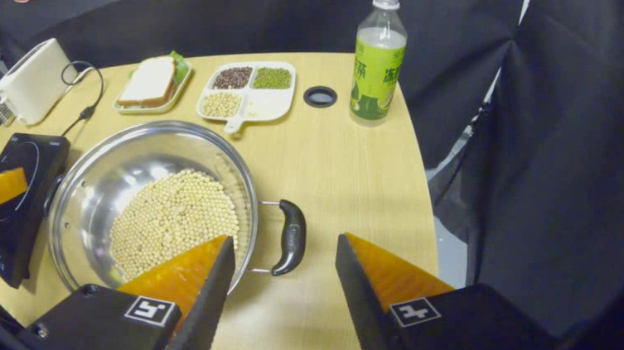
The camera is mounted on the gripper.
- Give me the depth of the pot at pixel (x=108, y=180). Measure in cm. Digits only.
= 28.5
- Give me the depth of the spot at (x=279, y=133). Measure in cm. Digits only.
= 38.1
- Give me the depth of the spot at (x=269, y=118). Measure in cm. Digits only.
= 38.3
